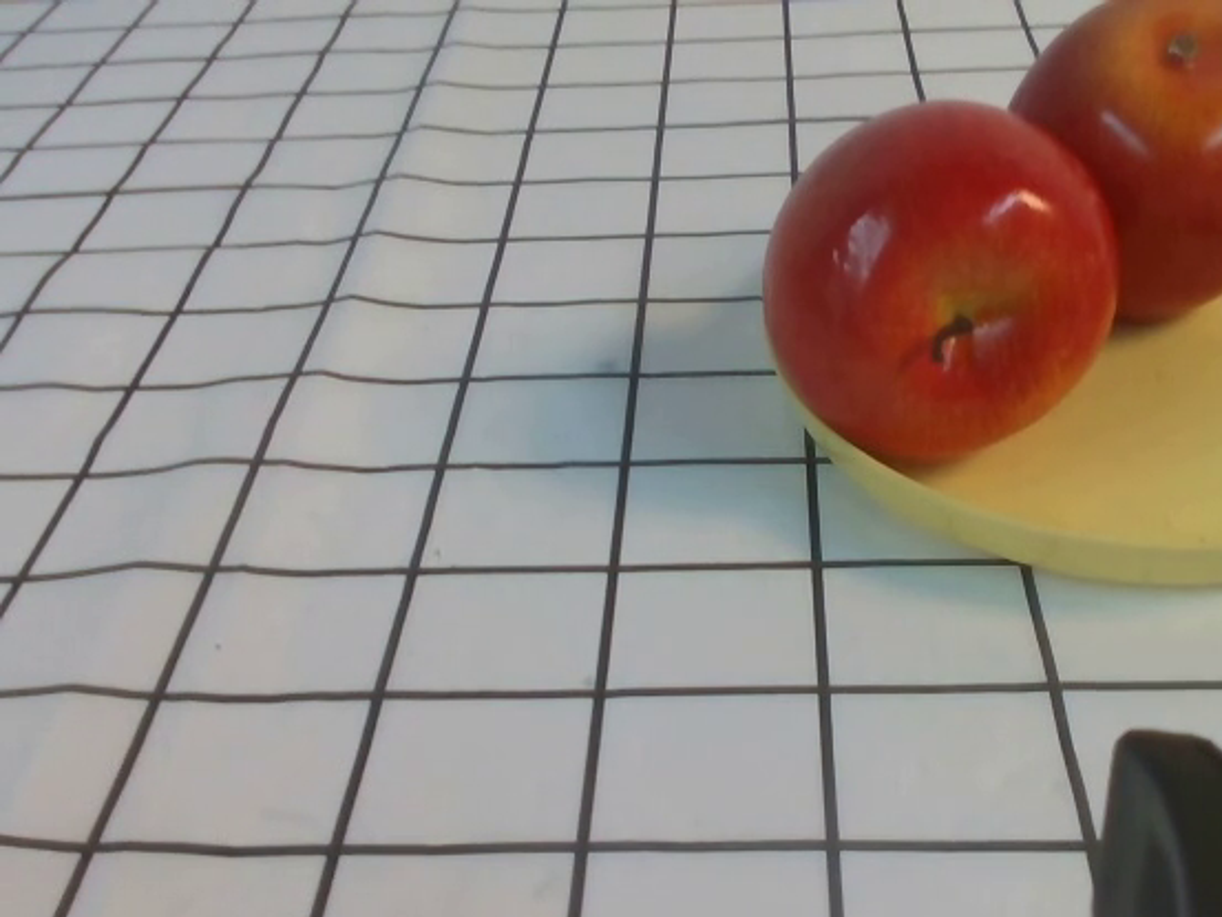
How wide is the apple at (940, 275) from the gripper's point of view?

approximately 8.1 centimeters

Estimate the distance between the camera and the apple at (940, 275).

approximately 28.9 centimeters

